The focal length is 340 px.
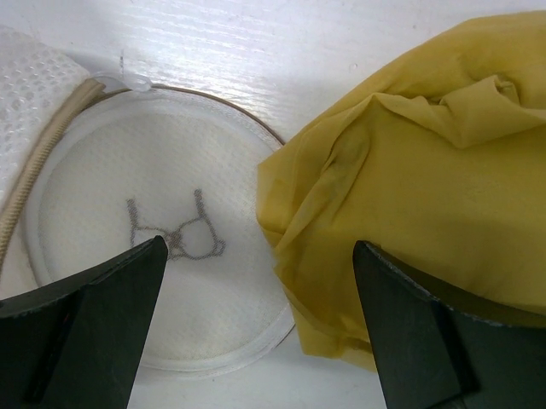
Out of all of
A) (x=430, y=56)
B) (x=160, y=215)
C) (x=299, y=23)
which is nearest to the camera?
(x=430, y=56)

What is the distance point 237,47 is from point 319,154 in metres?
0.072

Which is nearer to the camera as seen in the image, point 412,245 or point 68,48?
point 412,245

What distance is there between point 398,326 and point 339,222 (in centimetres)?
5.6

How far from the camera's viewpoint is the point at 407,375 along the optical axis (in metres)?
0.092

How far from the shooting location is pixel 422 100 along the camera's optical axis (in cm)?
13.1

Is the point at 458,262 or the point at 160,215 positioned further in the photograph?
the point at 160,215

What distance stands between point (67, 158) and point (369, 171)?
15.4 centimetres

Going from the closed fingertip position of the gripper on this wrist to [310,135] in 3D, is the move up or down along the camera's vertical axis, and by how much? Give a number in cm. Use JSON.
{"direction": "up", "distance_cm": 4.7}

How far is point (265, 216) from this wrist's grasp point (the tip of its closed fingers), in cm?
1.4

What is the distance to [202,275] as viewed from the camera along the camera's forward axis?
18.7 centimetres

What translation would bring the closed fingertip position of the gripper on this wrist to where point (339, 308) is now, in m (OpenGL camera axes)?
(0.038, -0.031, -0.008)

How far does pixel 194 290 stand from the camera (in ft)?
0.619

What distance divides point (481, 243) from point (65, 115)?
162 millimetres

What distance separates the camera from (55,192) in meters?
0.180

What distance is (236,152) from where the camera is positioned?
0.172m

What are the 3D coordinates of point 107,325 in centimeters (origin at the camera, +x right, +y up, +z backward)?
(-4.9, -3.6, -9.9)

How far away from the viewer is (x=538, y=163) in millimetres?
126

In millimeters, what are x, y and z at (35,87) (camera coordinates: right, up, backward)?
(-79, 40, -111)

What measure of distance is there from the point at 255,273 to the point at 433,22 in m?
0.154

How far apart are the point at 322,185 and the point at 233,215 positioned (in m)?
0.058

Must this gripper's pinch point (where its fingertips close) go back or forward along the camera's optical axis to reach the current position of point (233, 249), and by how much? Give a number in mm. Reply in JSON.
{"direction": "forward", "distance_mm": 33}

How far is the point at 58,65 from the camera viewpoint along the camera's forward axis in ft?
0.405

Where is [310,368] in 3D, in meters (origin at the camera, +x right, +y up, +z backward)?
(0.023, -0.096, -0.196)

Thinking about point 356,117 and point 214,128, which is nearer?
point 356,117

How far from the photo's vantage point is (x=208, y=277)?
0.187 m

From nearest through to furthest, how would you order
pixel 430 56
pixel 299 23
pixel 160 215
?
1. pixel 430 56
2. pixel 299 23
3. pixel 160 215
